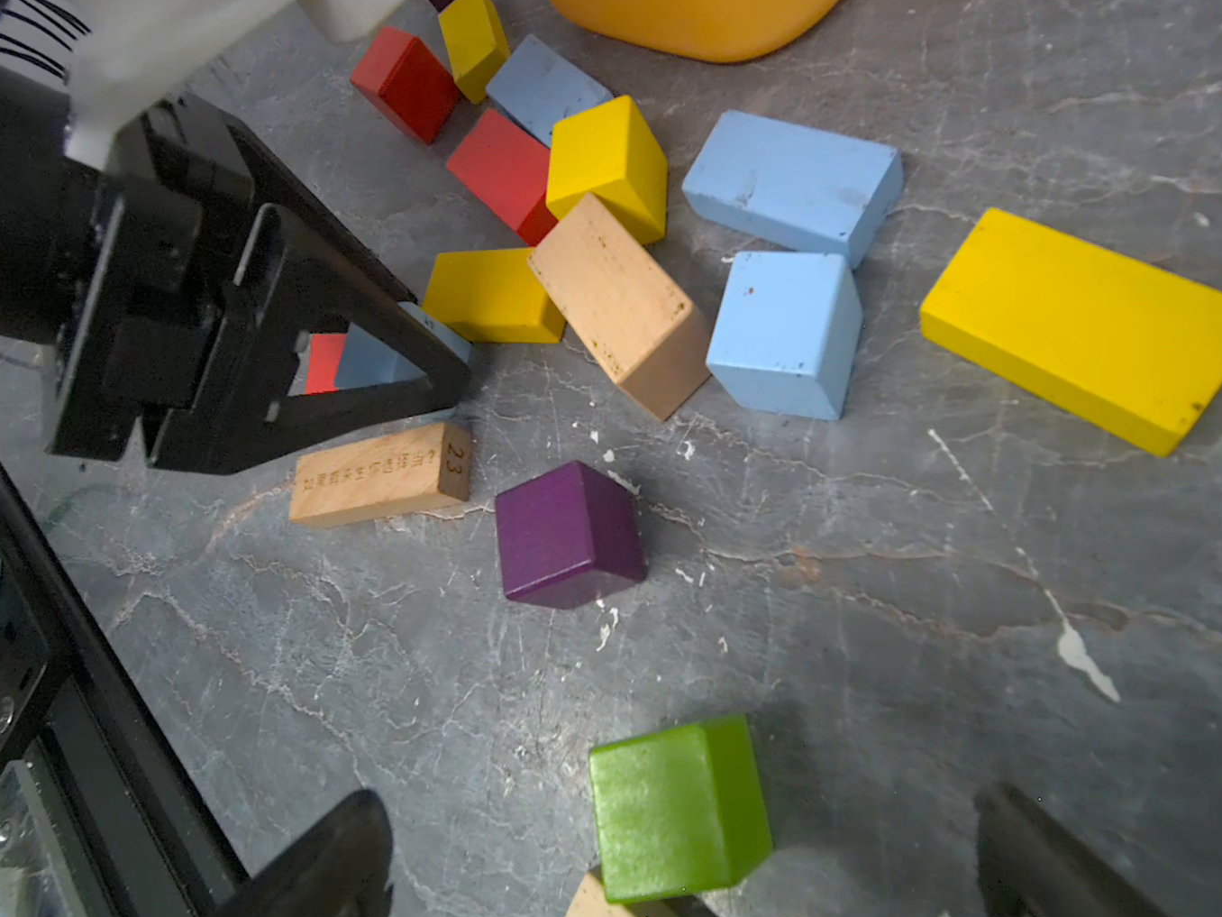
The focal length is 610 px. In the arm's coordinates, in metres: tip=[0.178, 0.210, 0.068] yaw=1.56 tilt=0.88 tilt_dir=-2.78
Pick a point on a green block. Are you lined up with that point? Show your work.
Green block: pixel (675, 810)
Going straight down, the gripper lands at: (785, 775)
Offset right in the picture ≈ -0.016 m
Offset up in the picture ≈ -0.004 m
Picture right, in the arm's axes = (cos(yaw), sin(yaw)) = (cos(1.56), sin(1.56)) = (0.011, 1.000)
Picture up, in the arm's axes = (-sin(yaw), cos(yaw)) = (-1.000, 0.011)
Move = offset right × picture right + offset up × picture up = -0.016 × (0.011, 1.000) + (-0.004) × (-1.000, 0.011) = (0.004, -0.016) m
Target = tip + move = (0.178, 0.210) + (0.004, -0.016) = (0.182, 0.194) m
Length of the move = √(0.004² + (-0.016)²) = 0.016 m
Lined up (within 0.02 m)? 0.016 < 0.02, so yes
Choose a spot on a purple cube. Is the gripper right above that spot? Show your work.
Purple cube: pixel (569, 536)
Going straight down, the gripper lands at: (785, 775)
Offset right in the picture ≈ -0.046 m
Offset up in the picture ≈ 0.053 m
Picture right, in the arm's axes = (cos(yaw), sin(yaw)) = (cos(1.56), sin(1.56)) = (0.011, 1.000)
Picture up, in the arm's axes = (-sin(yaw), cos(yaw)) = (-1.000, 0.011)
Move = offset right × picture right + offset up × picture up = -0.046 × (0.011, 1.000) + 0.053 × (-1.000, 0.011) = (-0.054, -0.045) m
Target = tip + move = (0.178, 0.210) + (-0.054, -0.045) = (0.124, 0.165) m
Length of the move = √((-0.054)² + (-0.045)²) = 0.070 m
Lined up (within 0.02 m)? 0.070 ≥ 0.02, so no
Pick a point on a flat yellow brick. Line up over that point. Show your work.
Flat yellow brick: pixel (1088, 325)
Going straight down, the gripper lands at: (785, 775)
Offset right in the picture ≈ 0.078 m
Offset up in the picture ≈ 0.089 m
Picture right, in the arm's axes = (cos(yaw), sin(yaw)) = (cos(1.56), sin(1.56)) = (0.011, 1.000)
Picture up, in the arm's axes = (-sin(yaw), cos(yaw)) = (-1.000, 0.011)
Move = offset right × picture right + offset up × picture up = 0.078 × (0.011, 1.000) + 0.089 × (-1.000, 0.011) = (-0.088, 0.079) m
Target = tip + move = (0.178, 0.210) + (-0.088, 0.079) = (0.090, 0.289) m
Length of the move = √((-0.088)² + 0.079²) = 0.118 m
Lined up before moving (within 0.02 m)? 0.118 ≥ 0.02, so no
